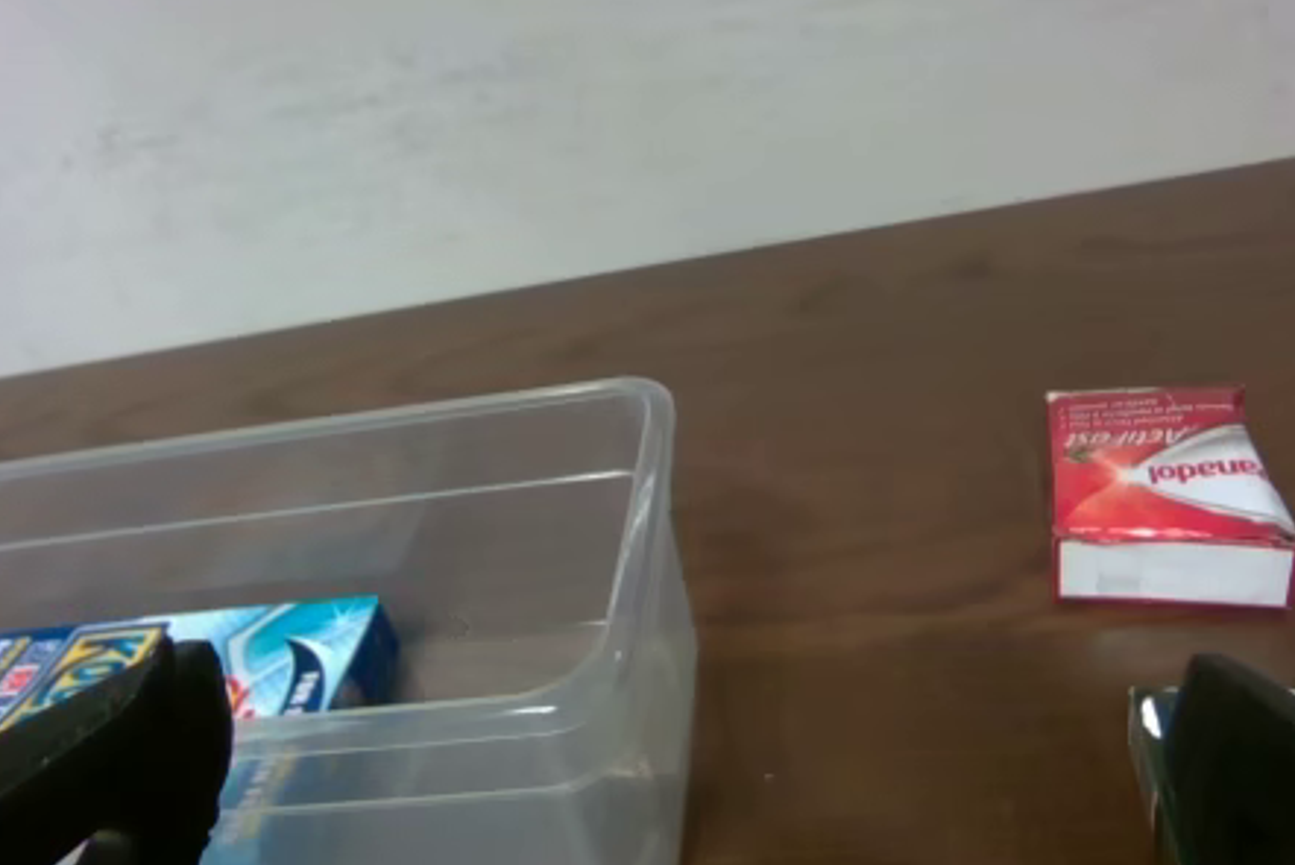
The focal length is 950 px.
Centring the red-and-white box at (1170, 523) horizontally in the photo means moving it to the left.
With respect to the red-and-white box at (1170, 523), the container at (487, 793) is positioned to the left in the frame.
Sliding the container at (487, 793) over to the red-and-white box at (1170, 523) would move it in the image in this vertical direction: up.
